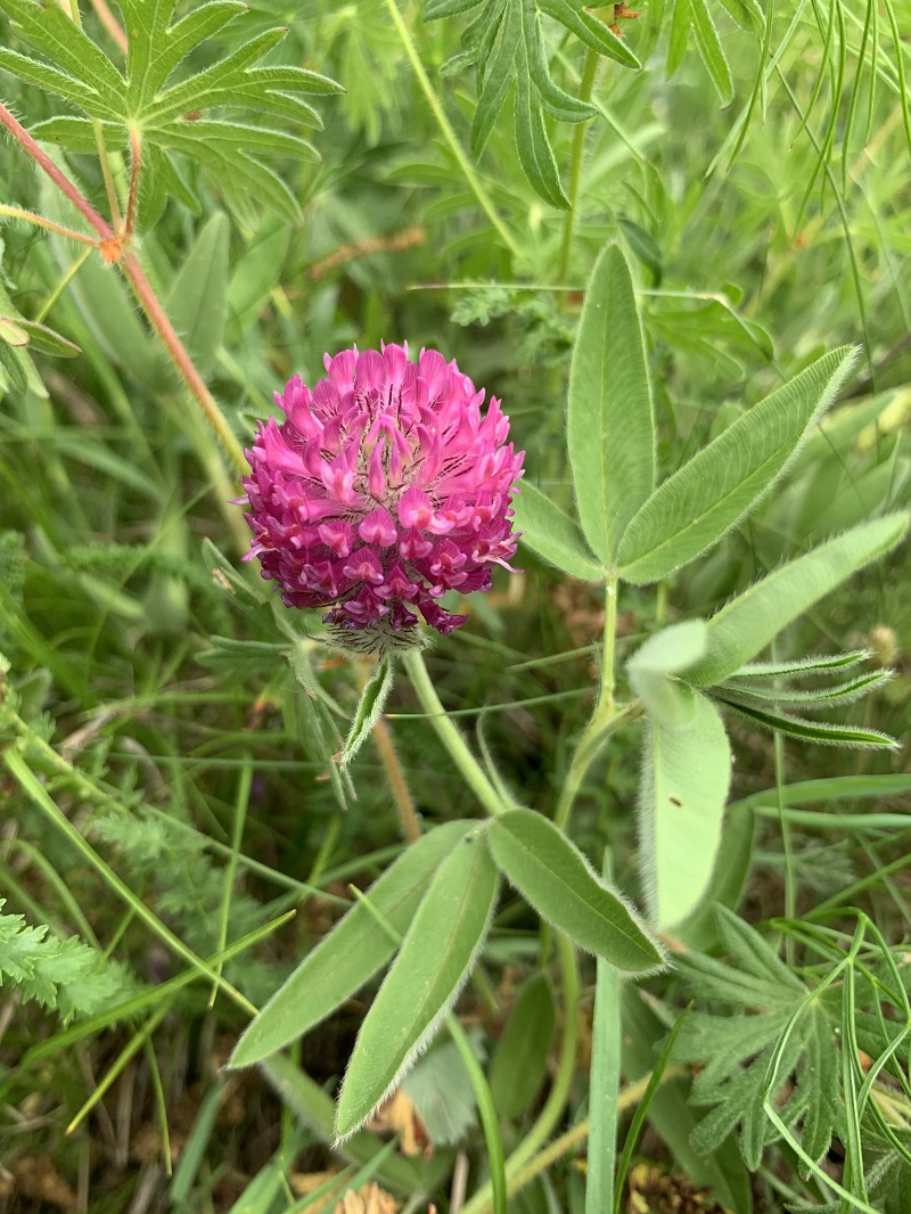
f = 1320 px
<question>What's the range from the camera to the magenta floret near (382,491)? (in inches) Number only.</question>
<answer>5.2</answer>
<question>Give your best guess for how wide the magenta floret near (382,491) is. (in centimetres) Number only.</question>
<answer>2.9</answer>
